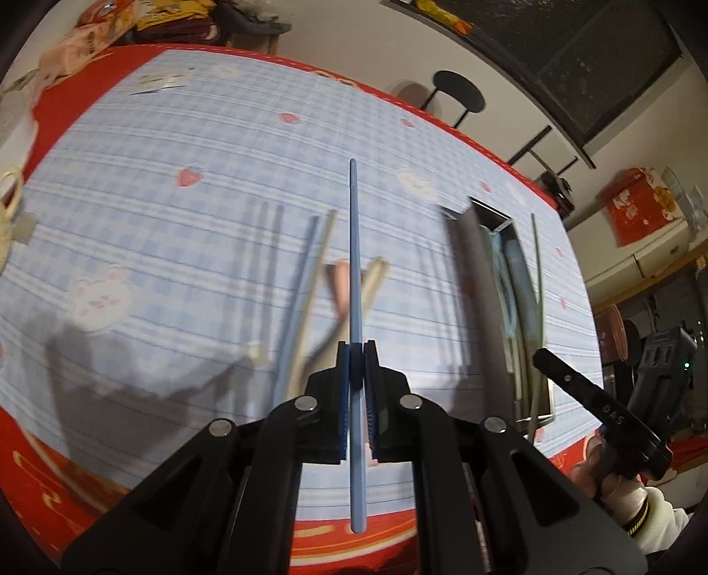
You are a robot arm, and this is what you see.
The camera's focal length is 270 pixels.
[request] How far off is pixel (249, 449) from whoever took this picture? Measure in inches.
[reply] about 2.5 inches
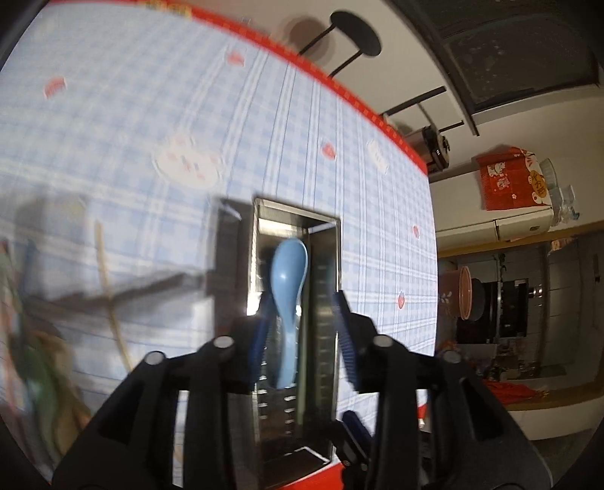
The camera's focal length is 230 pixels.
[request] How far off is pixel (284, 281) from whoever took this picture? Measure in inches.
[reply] about 7.7 inches
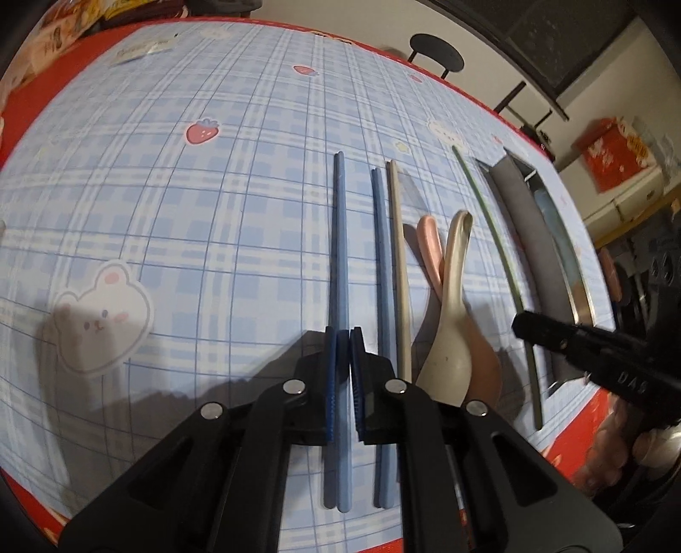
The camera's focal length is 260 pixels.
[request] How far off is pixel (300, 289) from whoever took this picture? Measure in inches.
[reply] about 5.3 inches
